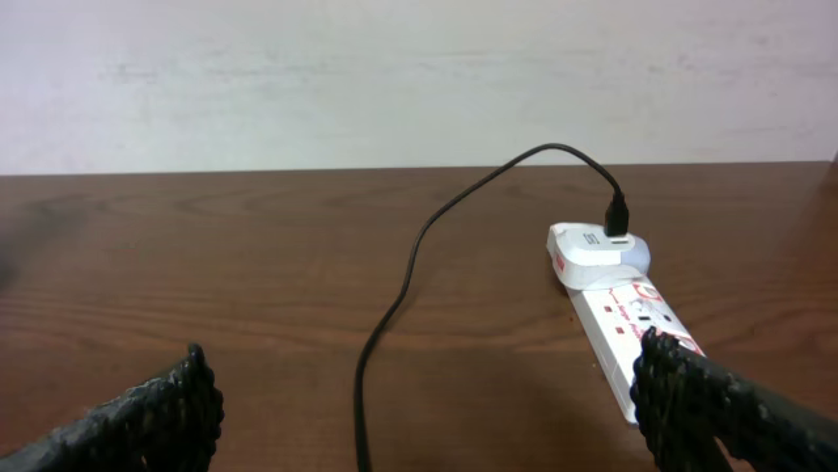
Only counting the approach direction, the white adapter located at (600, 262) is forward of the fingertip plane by 21.4 centimetres.
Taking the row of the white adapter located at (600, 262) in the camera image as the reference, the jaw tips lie below it.
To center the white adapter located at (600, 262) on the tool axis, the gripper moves 14.0 centimetres to the right and 8.3 centimetres down.
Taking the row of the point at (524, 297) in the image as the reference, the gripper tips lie below it.
